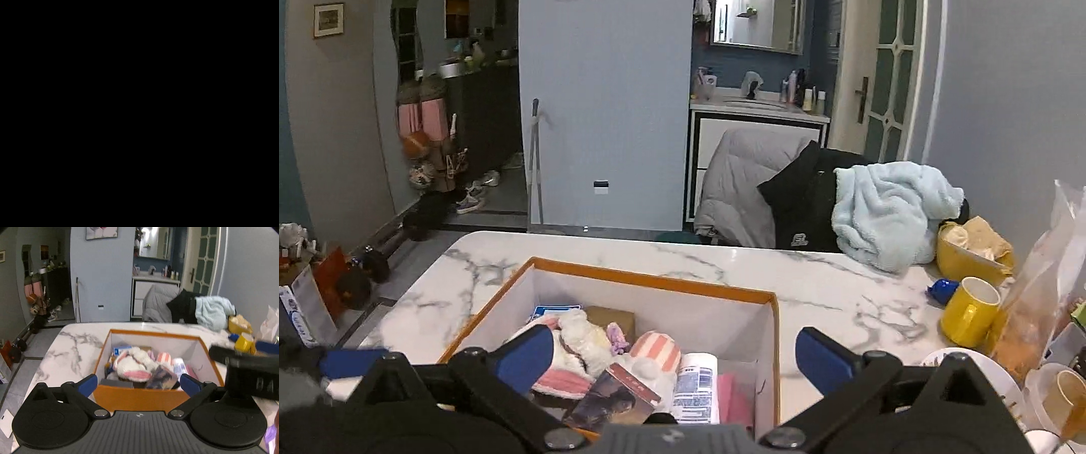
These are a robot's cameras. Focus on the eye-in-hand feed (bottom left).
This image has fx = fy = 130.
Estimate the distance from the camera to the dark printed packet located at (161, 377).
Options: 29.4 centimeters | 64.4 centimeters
29.4 centimeters
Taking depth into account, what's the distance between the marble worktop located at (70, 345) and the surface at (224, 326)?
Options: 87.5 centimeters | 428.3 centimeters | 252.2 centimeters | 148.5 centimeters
87.5 centimeters
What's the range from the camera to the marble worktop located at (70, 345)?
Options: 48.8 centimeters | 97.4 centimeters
48.8 centimeters
